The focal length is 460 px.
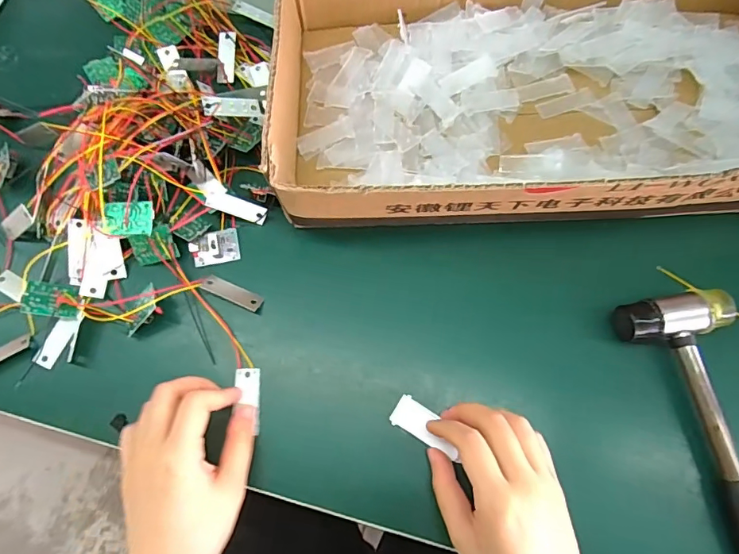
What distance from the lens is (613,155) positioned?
0.37 metres

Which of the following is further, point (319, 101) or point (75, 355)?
point (319, 101)

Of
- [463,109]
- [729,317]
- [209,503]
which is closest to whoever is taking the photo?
[209,503]

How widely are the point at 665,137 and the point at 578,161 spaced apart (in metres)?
0.08

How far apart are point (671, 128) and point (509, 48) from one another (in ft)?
0.48

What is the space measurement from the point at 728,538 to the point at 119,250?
0.46 meters

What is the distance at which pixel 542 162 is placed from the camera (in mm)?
364

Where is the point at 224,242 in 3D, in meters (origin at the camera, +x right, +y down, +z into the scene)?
(-0.114, -0.027, 0.365)

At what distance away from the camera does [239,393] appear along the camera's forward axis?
12.83 inches

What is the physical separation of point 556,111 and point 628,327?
7.58 inches

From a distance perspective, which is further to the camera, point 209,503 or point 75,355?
point 75,355

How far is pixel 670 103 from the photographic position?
0.39 m

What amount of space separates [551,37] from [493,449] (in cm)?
34.0

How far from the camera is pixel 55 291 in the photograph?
0.34 metres

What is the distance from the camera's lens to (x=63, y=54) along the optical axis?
1.514 ft

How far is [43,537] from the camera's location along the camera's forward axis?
3.295ft

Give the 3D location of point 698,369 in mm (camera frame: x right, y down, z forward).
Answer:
(219, 62, 307)

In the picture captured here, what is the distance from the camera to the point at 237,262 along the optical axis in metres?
0.36

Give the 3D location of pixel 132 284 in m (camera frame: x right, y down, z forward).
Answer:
(-0.188, 0.006, 0.366)

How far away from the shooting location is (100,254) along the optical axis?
0.35m

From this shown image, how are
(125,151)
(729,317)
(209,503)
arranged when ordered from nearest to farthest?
(209,503)
(729,317)
(125,151)

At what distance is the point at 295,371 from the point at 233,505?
0.308 feet

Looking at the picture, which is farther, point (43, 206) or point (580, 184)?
point (43, 206)
